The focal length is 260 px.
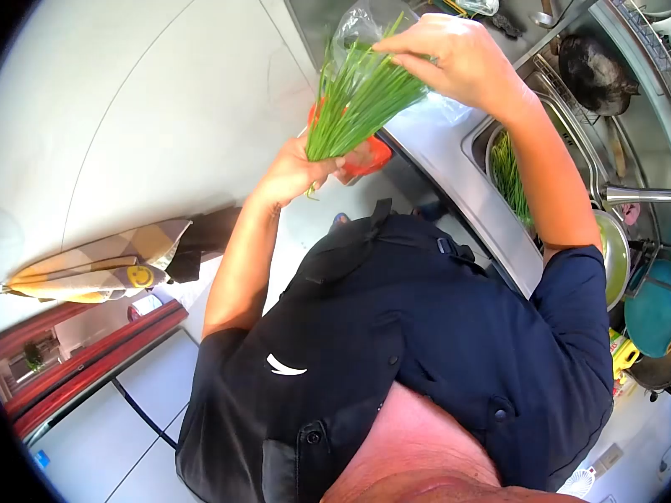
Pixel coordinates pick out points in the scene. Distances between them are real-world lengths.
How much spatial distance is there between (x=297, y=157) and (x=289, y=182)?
0.036m

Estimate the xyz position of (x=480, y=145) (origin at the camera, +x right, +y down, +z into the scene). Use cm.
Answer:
(41.8, -30.6, 62.0)

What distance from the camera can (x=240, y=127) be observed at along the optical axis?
0.625 meters

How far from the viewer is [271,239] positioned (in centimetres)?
38.5

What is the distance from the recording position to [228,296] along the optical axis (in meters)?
0.355

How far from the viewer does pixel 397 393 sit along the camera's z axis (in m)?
0.171

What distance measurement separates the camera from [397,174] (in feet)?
3.989

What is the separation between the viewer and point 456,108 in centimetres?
37.1

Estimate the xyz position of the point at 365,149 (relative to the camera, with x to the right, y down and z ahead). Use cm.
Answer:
(8.4, -29.8, 71.0)

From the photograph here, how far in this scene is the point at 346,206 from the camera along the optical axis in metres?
1.362

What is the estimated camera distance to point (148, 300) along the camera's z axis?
1.515 metres

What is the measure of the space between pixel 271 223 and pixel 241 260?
0.070 meters

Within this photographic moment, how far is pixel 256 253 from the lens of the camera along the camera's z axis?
0.362 metres

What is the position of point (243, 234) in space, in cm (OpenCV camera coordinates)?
(-13.2, -2.3, 35.2)

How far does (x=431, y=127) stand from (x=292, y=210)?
1087 mm
